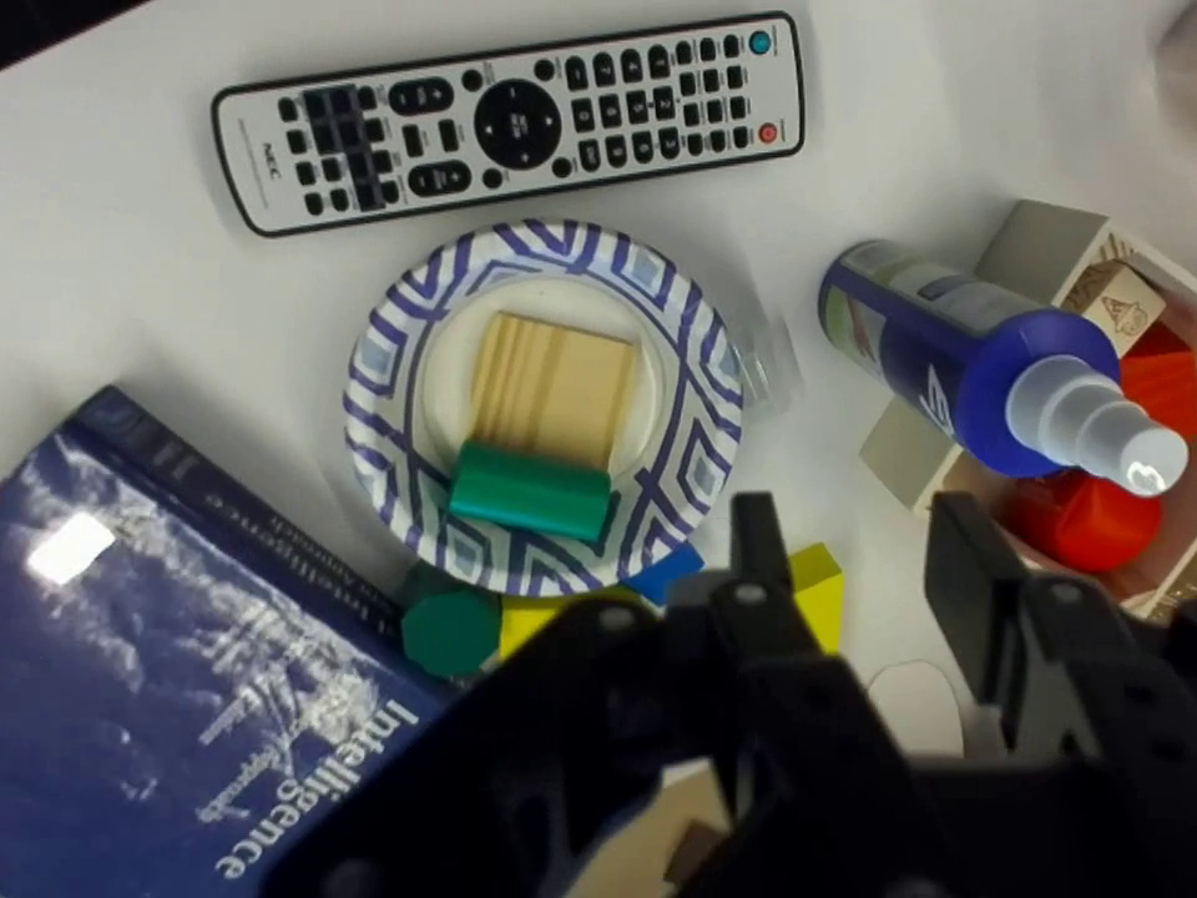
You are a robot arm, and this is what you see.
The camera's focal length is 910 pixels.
the purple spray bottle vs the patterned bowl nearer: The purple spray bottle
longest side of the whole remote control: 20.6 cm
